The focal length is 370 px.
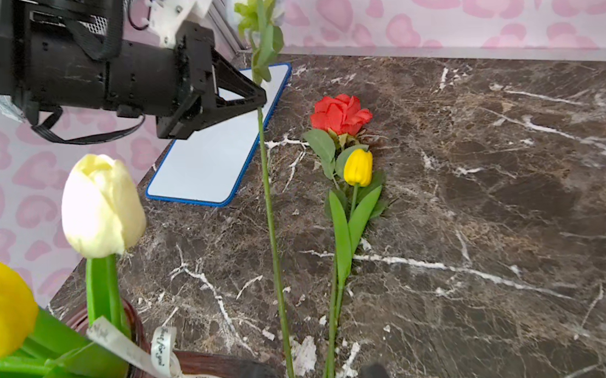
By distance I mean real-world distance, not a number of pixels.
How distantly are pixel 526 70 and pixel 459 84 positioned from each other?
7.9 centimetres

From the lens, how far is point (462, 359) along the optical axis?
333mm

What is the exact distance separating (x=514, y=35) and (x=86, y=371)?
22.80 inches

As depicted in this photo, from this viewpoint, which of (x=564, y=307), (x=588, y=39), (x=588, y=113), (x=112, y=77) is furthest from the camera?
(x=588, y=39)

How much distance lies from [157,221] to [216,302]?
8.35 inches

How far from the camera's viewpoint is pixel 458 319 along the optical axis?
35.1 cm

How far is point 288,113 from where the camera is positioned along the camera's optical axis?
2.055ft

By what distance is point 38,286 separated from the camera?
26.27 inches

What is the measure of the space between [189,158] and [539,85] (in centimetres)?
55.3

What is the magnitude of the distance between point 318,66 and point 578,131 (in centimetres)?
40.8

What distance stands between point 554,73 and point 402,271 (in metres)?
0.296

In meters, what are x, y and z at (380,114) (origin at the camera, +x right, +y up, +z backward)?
(0.113, 0.101, -0.534)

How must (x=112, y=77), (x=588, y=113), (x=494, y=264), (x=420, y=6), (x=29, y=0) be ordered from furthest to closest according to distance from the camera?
(x=420, y=6)
(x=588, y=113)
(x=494, y=264)
(x=112, y=77)
(x=29, y=0)

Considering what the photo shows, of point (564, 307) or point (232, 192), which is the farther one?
point (232, 192)

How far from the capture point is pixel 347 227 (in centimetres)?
43.3

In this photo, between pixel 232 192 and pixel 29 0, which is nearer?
pixel 29 0

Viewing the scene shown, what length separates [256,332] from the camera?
435 millimetres

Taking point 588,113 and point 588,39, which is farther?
point 588,39

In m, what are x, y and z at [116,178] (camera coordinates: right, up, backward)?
(-0.086, 0.005, -0.170)

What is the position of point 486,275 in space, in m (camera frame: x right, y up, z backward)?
(0.178, -0.078, -0.360)

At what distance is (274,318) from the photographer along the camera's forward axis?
0.435 meters

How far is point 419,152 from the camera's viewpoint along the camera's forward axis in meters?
0.470

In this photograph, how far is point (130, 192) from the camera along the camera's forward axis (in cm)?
17.8
